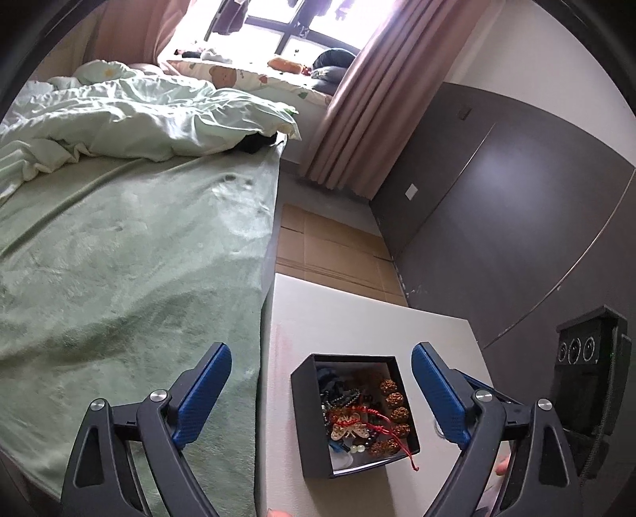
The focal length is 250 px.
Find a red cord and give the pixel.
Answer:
(407, 451)

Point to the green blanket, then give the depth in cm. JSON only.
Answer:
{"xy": [131, 271], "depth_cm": 23.7}

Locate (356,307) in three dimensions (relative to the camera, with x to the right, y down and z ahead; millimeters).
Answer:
(56, 47, 368)

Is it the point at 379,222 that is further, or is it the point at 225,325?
the point at 379,222

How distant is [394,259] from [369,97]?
3.373 feet

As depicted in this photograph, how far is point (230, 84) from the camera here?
1138 millimetres

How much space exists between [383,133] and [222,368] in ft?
5.57

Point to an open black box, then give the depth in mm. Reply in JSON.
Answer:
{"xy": [306, 422], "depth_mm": 194}

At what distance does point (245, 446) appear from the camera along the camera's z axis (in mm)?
181

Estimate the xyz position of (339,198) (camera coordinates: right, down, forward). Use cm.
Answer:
(14.1, -57.0, 171.8)

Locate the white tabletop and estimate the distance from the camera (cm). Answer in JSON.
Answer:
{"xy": [358, 314], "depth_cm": 35.9}

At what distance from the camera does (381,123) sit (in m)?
1.32

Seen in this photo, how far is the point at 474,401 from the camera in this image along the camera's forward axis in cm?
6.5

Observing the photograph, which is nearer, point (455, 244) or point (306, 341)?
point (306, 341)

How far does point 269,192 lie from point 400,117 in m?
1.30

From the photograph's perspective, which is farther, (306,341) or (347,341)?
(347,341)

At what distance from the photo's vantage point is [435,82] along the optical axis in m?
1.11

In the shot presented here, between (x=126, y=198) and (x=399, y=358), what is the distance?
515 mm

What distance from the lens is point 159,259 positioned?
26.8 cm

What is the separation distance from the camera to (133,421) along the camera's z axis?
0.172 ft

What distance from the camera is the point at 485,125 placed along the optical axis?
0.83m
